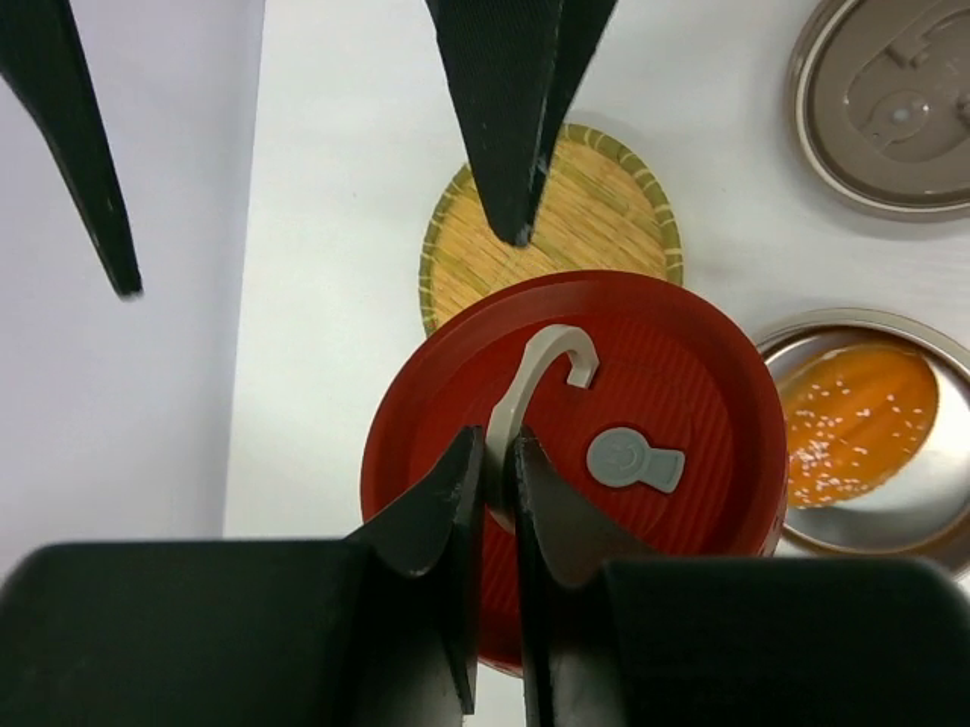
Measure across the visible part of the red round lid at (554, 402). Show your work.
True size ≈ 10.6 cm
Edges: (393, 383), (783, 429)
Apparent size = √((783 − 393)² + (429 − 383)²) = 393 px
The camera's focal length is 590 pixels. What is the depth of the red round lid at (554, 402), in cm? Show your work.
Depth = focal length × true size / apparent size = 590 × 10.6 / 393 = 15.9 cm
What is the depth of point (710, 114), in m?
0.299
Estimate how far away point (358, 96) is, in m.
0.454
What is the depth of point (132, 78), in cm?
46.8
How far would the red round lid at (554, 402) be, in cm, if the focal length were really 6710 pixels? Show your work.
Depth = focal length × true size / apparent size = 6710 × 10.6 / 393 = 181.0 cm
